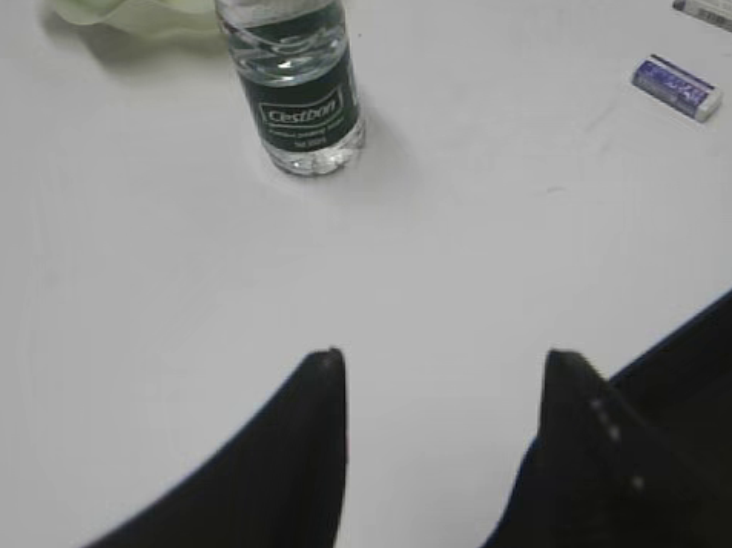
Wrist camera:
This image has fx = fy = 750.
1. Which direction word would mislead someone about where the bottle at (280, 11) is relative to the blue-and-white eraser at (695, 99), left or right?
right
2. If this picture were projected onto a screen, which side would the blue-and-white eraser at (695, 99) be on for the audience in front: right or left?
right
